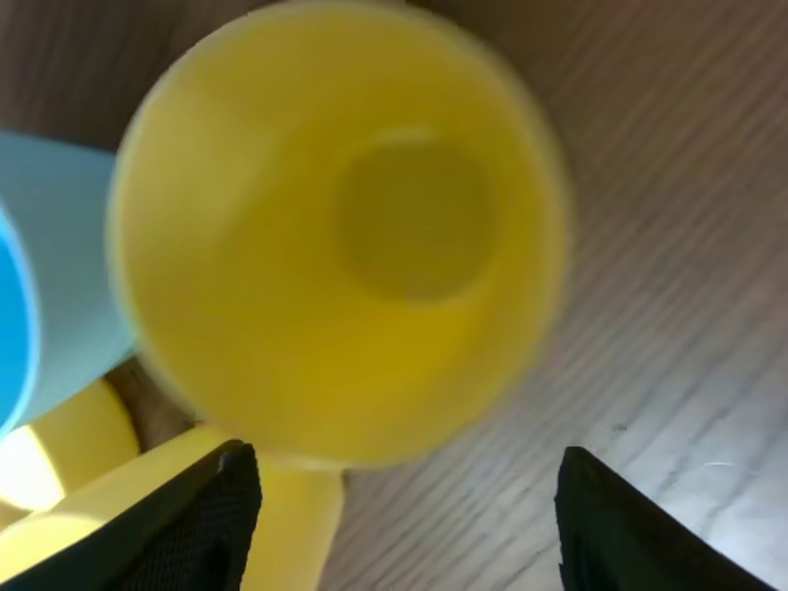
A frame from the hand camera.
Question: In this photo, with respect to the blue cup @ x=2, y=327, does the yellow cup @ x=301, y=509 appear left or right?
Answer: right

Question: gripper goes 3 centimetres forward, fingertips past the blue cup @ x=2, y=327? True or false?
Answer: False

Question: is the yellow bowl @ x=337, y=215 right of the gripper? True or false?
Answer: False

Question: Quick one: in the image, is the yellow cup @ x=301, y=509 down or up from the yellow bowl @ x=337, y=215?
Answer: down

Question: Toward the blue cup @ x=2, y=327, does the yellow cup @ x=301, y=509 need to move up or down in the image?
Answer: up

